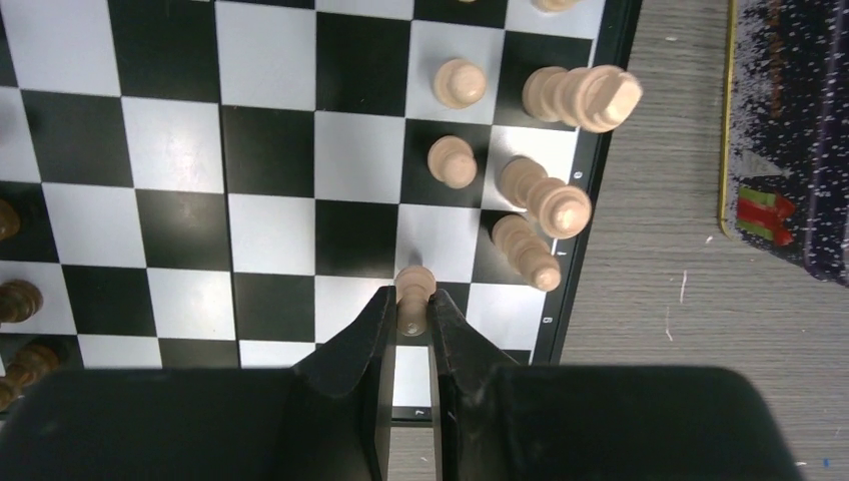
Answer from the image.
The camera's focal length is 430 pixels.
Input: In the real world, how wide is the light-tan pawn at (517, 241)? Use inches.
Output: 0.5
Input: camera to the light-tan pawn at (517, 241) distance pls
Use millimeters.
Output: 150
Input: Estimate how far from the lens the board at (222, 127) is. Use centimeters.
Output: 15.1
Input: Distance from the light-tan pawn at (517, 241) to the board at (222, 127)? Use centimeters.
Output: 11.0
